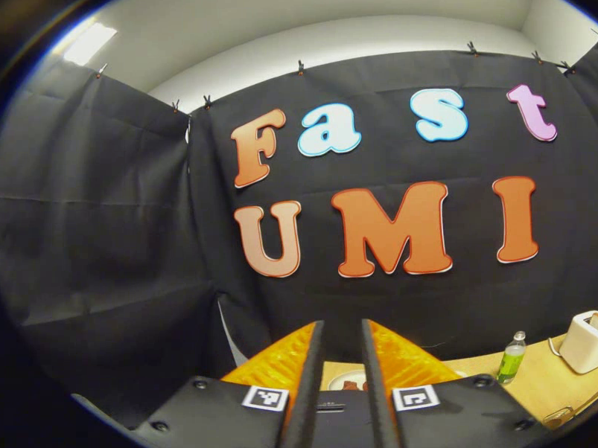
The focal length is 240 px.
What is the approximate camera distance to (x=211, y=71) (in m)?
1.276

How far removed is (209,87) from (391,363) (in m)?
1.682

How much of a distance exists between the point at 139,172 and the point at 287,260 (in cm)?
73.7

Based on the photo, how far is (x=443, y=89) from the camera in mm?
588

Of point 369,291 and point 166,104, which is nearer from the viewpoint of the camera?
point 369,291

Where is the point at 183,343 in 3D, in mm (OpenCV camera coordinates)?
(-505, 555, 790)

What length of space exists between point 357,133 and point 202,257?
90.9 centimetres

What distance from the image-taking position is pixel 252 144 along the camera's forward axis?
0.939 meters

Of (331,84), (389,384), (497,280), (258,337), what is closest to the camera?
(389,384)

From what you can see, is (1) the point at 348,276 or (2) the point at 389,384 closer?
(2) the point at 389,384

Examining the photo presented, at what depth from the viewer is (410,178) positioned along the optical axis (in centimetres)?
63.7

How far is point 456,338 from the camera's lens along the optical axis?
0.540 meters

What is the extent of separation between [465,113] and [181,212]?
1.222 meters

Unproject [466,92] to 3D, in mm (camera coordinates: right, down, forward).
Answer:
(558, -528, 549)

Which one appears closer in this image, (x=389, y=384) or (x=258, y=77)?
(x=389, y=384)

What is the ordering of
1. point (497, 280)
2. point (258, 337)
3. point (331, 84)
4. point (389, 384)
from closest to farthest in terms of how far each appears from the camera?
point (389, 384) < point (497, 280) < point (331, 84) < point (258, 337)

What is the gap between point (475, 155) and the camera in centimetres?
54.4

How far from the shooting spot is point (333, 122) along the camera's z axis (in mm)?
776

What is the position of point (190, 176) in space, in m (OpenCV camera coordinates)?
(-0.557, -0.266, 1.091)

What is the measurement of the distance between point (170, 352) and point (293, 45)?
6.322 ft

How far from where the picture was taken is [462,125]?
55.9 cm

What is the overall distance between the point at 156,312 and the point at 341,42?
5.951 feet

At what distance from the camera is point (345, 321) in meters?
0.746
